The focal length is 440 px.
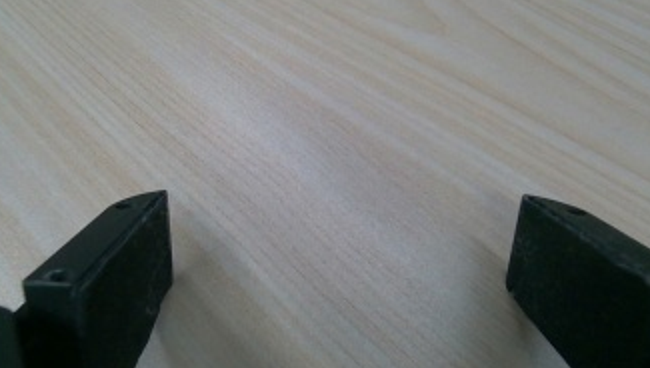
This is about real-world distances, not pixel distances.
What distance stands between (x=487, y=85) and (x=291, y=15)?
2.67 inches

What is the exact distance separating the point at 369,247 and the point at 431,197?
0.073ft

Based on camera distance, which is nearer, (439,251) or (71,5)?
(439,251)

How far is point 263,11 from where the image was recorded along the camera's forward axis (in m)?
0.147

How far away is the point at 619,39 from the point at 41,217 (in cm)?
18.4

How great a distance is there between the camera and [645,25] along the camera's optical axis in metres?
0.154

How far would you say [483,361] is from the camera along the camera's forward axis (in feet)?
0.321

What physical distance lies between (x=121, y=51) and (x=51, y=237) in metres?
0.064

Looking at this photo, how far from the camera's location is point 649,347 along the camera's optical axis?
0.197 feet

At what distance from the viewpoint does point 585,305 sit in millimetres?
71

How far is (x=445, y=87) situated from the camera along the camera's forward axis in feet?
0.444

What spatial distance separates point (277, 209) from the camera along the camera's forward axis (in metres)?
0.112

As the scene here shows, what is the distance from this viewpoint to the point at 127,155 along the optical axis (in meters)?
0.117

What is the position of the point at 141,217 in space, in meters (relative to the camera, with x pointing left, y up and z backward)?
(0.032, -0.006, -0.074)

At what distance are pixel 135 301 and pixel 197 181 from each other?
4.8 centimetres

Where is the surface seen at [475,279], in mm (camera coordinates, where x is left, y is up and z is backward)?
(-36, -23, -107)

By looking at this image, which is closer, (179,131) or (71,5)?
(179,131)

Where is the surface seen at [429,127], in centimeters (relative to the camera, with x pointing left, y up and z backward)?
(-3.0, 1.6, -12.8)

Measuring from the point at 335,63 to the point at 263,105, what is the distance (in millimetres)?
28

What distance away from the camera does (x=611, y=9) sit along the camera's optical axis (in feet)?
0.514
